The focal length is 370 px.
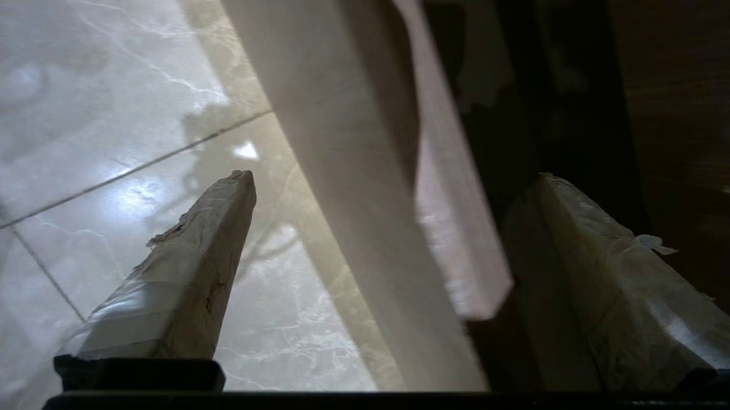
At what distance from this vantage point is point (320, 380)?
0.56m

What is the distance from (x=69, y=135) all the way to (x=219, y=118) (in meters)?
0.16

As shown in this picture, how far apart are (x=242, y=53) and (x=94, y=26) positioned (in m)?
0.15

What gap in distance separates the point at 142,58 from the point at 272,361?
1.393 ft

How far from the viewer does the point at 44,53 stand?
39.9 centimetres

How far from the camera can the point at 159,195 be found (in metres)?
0.45

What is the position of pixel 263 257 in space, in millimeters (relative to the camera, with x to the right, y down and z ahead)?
(-136, 66, 496)

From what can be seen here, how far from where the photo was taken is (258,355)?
20.63 inches

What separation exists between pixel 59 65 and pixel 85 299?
10.86 inches

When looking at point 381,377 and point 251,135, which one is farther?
point 381,377

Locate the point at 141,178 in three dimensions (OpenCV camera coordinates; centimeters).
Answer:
(-26.8, -3.5, 44.4)

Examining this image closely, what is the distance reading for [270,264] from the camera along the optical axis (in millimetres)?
500

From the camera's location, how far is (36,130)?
0.41m

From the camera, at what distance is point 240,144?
0.46 metres

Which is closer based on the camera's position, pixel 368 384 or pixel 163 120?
pixel 163 120

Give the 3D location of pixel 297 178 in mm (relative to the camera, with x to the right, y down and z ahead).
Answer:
(-89, -38, 486)

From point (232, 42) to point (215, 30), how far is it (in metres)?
0.02

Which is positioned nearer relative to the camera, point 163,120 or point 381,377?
point 163,120

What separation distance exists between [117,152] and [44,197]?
0.10 meters

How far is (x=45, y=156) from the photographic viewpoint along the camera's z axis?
0.42 metres

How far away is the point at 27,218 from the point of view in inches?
16.78
